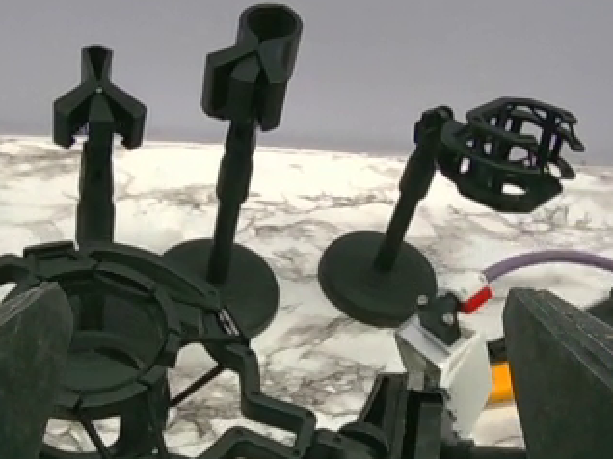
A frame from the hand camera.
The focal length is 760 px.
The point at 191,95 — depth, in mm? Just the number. 763
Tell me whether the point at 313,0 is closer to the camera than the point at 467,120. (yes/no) no
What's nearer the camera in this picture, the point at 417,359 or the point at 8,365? point at 8,365
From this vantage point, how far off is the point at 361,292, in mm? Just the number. 660
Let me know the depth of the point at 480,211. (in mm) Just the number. 811
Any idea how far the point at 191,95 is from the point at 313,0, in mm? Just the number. 155
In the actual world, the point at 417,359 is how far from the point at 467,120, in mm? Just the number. 228
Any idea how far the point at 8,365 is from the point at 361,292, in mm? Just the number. 547
